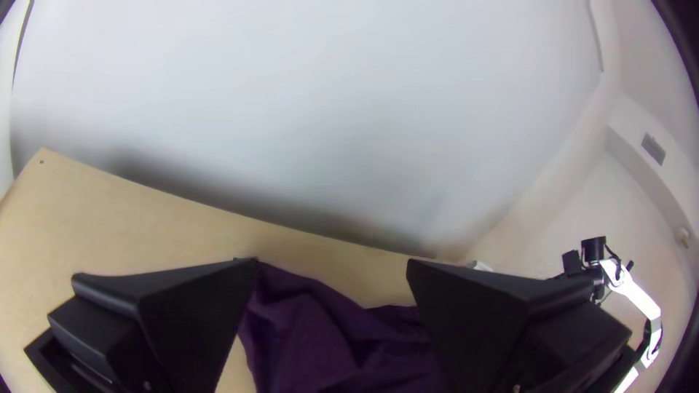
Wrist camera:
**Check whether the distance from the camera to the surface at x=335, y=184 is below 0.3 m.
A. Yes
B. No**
B

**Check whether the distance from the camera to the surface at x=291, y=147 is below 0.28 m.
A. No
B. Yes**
A

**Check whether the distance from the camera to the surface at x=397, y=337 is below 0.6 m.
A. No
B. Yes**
B

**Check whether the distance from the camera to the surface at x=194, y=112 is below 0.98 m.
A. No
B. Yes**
B

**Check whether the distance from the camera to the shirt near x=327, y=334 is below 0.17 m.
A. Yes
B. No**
B

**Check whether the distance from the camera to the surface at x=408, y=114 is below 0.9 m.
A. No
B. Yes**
B

